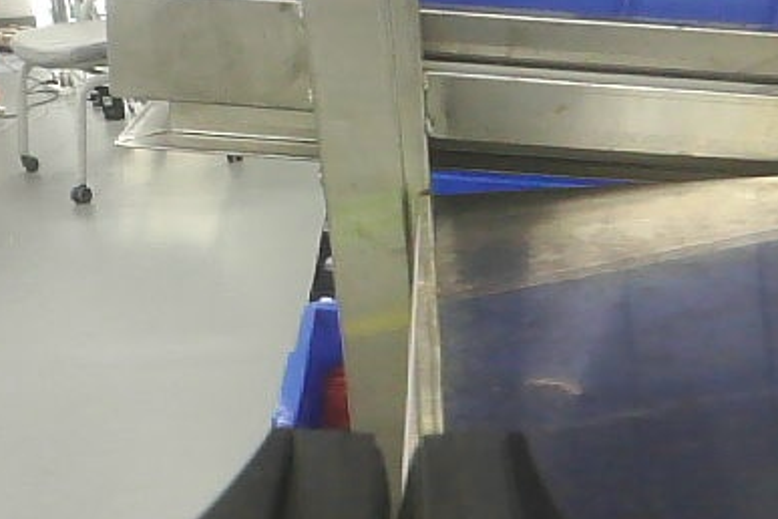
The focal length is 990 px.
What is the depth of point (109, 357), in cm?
203.1
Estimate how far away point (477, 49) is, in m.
0.603
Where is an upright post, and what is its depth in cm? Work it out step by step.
Location: (362, 133)
Edges: (320, 151), (424, 143)
Size in pixels = √((424 - 320)² + (151 - 143)²) = 104 px
Real size ≈ 6.1 cm
Distance = focal length · real size / size in pixels = 990 · 6.1 / 104 = 58.1 cm
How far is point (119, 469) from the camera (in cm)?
167.1
